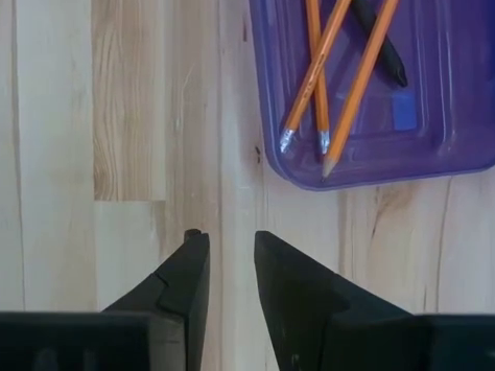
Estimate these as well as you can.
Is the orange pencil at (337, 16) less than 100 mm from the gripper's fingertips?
no
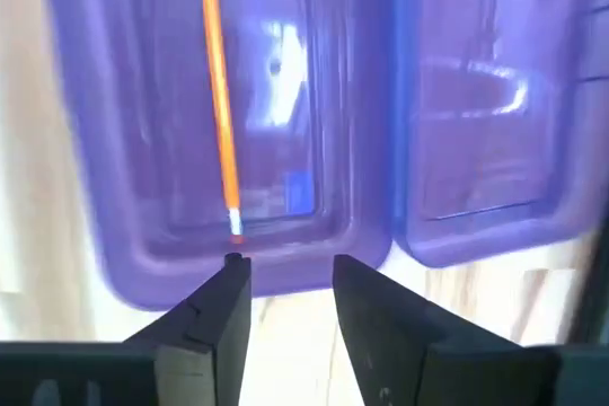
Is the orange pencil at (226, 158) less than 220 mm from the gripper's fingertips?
yes
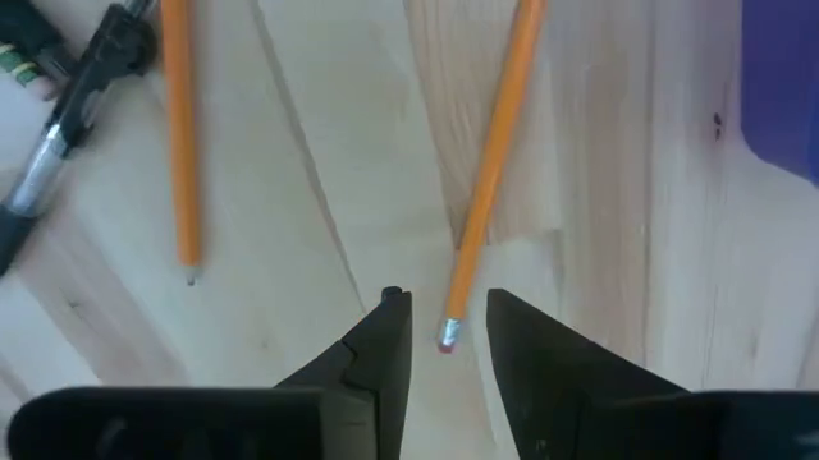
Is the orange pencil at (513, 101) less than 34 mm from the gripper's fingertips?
no
